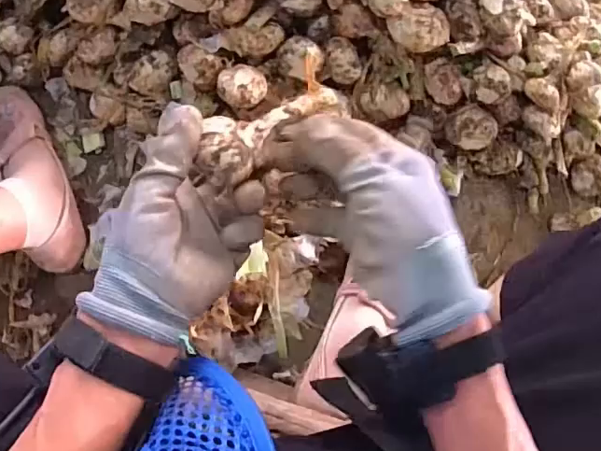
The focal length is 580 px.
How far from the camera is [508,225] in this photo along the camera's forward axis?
0.702 metres

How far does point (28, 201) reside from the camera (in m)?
0.555

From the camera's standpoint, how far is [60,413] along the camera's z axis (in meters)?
0.278

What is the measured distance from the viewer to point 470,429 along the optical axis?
0.297 metres

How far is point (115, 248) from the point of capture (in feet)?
1.003
